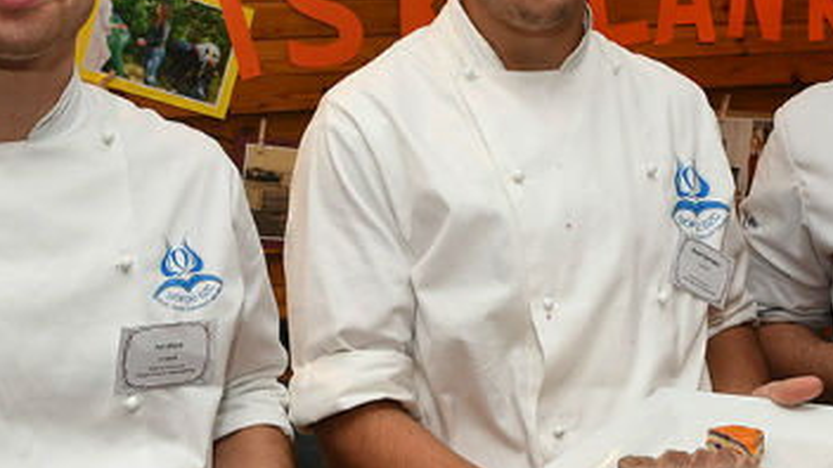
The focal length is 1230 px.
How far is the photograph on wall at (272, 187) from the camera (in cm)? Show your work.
Edges: (279, 145), (264, 240)
Actual size ≈ 23.6 cm
Size in pixels = √((279 − 264)² + (240 − 145)²) = 96 px
Distance = focal length × actual size ÷ size in pixels = 1230 × 23.6 ÷ 96 = 302.4 cm
